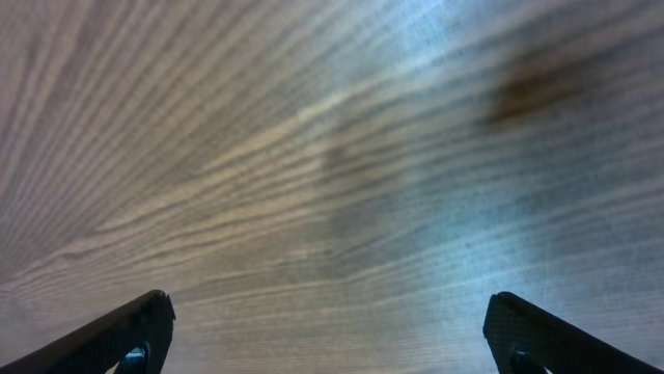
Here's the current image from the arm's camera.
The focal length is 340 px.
> Can you tell how far pixel (576, 73) is from the camera in centimeters?
11.5
> What's the z-distance of pixel (572, 140) from the camera in centimeters?
12.3
> Give me the depth of pixel (498, 228). Measure in centimeters.
14.7
> Depth estimate for pixel (357, 18), please. Measure in centimeters.
13.4
> i need the depth for pixel (39, 61)
Measure in centimeters.
21.7
